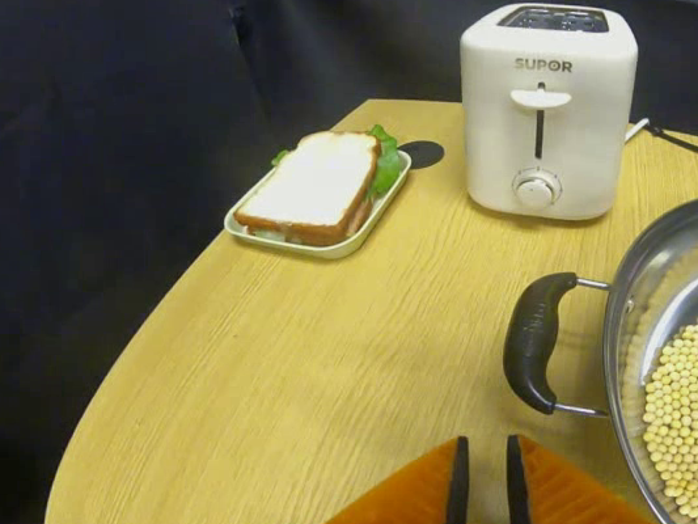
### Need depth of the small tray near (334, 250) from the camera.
12 inches

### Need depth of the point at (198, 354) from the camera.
12 inches

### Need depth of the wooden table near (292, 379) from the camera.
10 inches

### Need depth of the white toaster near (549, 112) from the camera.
9 inches

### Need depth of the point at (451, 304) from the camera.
10 inches

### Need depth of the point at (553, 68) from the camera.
8 inches

